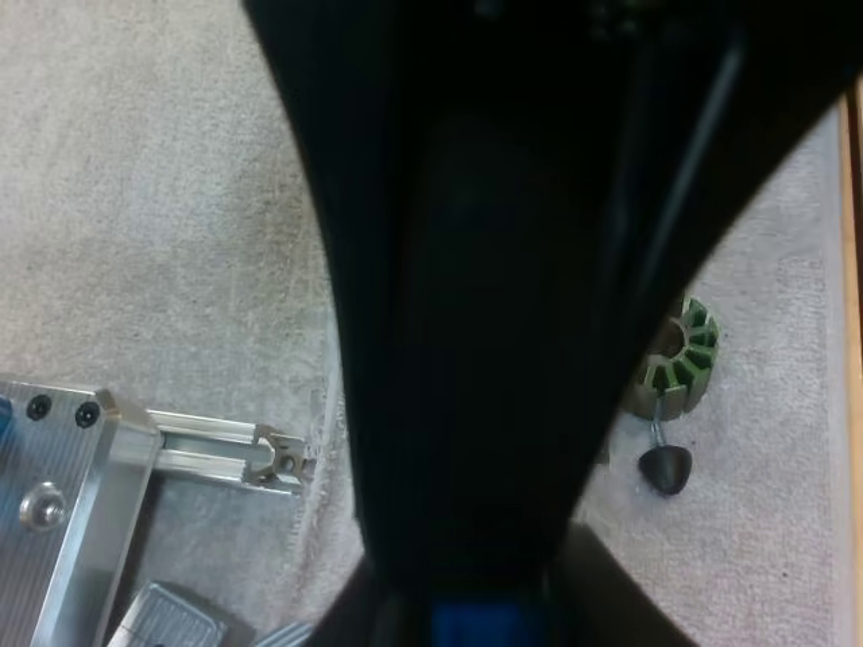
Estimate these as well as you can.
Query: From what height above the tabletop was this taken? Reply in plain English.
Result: The camera is 32.8 centimeters above the tabletop.
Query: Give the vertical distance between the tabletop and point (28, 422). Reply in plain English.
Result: Point (28, 422) is 5.7 centimeters above the tabletop.
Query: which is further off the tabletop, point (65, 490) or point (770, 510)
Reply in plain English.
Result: Of point (65, 490) and point (770, 510), point (65, 490) is higher.
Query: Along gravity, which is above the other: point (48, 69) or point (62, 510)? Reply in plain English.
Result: The one that's higher is point (62, 510).
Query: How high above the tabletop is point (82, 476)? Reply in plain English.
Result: Point (82, 476) is 5.7 centimeters above the tabletop.
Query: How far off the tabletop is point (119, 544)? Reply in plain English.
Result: Relative to the tabletop, the height of point (119, 544) is 3.0 centimeters.
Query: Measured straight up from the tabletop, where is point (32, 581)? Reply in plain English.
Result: Relative to the tabletop, the height of point (32, 581) is 5.7 centimeters.
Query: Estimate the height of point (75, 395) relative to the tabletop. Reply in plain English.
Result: Point (75, 395) is 5.8 centimeters above the tabletop.
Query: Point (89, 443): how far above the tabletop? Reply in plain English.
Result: Point (89, 443) is 5.8 centimeters above the tabletop.
